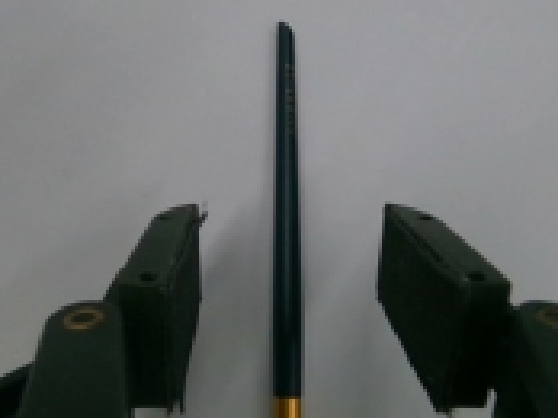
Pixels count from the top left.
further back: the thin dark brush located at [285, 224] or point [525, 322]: the thin dark brush located at [285, 224]
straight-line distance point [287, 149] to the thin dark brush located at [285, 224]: 22 millimetres
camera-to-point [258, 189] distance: 132 millimetres
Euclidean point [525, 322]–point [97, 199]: 108 millimetres
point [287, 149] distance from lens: 134 millimetres
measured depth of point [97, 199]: 127 millimetres
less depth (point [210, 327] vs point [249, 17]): point [210, 327]
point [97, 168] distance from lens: 129 millimetres
